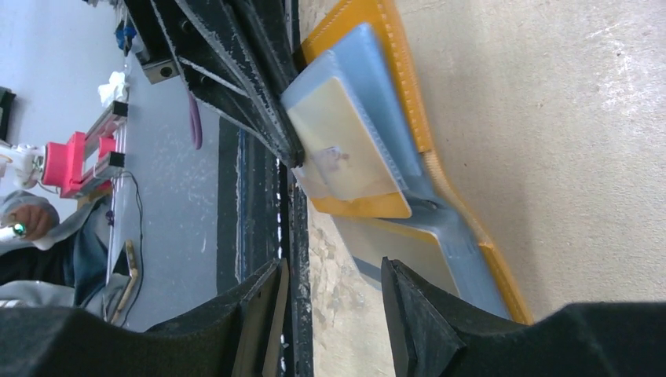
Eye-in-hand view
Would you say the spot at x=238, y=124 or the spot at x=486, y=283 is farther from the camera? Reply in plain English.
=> The spot at x=238, y=124, it's more distant.
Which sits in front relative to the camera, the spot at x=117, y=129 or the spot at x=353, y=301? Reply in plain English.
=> the spot at x=353, y=301
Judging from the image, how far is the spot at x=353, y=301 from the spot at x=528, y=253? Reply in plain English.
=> 125 mm
